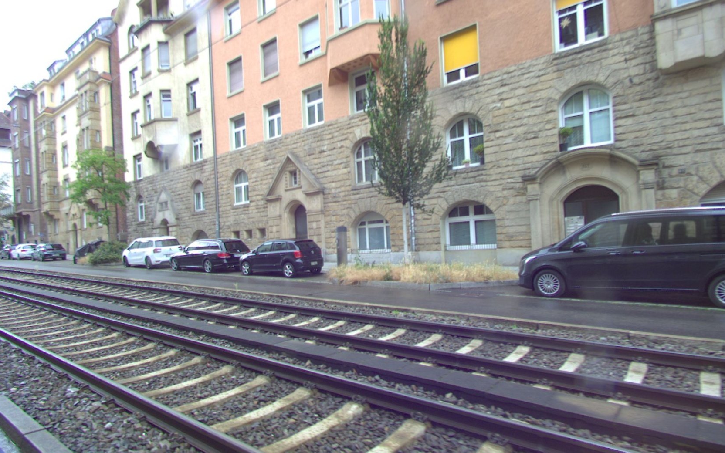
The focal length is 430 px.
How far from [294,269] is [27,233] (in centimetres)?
5267

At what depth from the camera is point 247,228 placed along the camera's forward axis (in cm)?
2467

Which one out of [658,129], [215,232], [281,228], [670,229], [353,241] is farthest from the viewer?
[215,232]

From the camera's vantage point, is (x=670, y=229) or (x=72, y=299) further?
(x=72, y=299)

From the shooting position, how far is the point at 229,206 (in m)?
25.8

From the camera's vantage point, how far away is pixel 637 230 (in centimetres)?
951

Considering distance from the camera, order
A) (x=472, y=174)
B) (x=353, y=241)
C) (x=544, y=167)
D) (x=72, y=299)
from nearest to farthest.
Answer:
(x=72, y=299) → (x=544, y=167) → (x=472, y=174) → (x=353, y=241)

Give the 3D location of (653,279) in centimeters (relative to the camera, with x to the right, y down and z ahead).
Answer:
(590, 105, 917)

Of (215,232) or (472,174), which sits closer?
(472,174)

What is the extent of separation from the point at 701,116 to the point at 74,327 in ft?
53.1

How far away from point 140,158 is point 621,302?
3368 cm

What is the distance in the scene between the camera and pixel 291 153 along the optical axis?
22.4 meters

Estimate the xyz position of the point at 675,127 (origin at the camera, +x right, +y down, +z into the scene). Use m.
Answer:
(8.78, -2.71, 12.88)

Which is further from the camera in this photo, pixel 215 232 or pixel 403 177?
pixel 215 232

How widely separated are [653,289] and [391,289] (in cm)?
624

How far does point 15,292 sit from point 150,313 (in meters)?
8.52

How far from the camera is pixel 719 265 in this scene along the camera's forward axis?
8517 mm

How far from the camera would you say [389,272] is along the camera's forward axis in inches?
521

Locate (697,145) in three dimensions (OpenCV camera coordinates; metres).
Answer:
(9.19, -2.15, 12.60)

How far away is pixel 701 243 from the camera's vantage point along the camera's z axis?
8.73 m

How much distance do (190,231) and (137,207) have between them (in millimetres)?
8513

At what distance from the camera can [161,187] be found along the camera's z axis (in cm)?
3084

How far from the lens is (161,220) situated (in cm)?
3050
